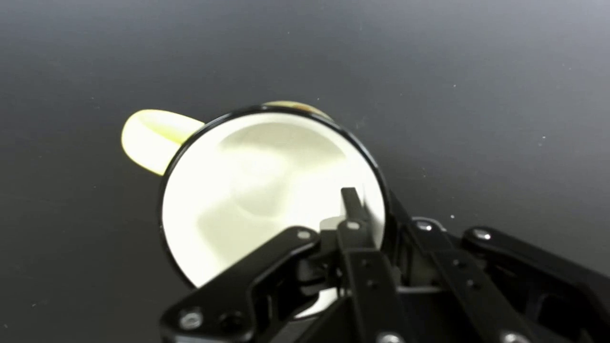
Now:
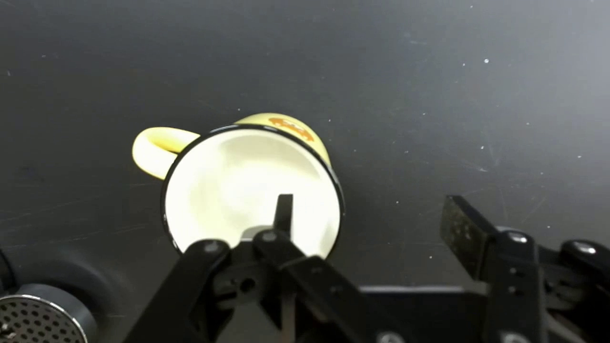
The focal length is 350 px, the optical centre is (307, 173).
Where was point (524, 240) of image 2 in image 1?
on the gripper
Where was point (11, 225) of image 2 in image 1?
out of view
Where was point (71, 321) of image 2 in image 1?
out of view
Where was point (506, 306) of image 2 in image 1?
on the gripper
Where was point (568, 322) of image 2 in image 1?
on the gripper
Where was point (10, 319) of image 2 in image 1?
out of view
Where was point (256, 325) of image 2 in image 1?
out of view
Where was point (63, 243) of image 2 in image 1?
out of view
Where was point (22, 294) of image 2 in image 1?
out of view
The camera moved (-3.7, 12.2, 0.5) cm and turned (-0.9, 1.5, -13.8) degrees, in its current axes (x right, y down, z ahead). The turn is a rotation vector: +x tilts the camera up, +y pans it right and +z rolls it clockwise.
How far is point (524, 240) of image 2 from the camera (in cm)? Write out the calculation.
In image 1: it moves with the camera, so can't triangulate
Estimated depth ~ 11.9 cm
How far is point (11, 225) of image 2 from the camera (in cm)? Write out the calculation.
In image 1: out of view, so can't triangulate
Estimated depth ~ 28.0 cm
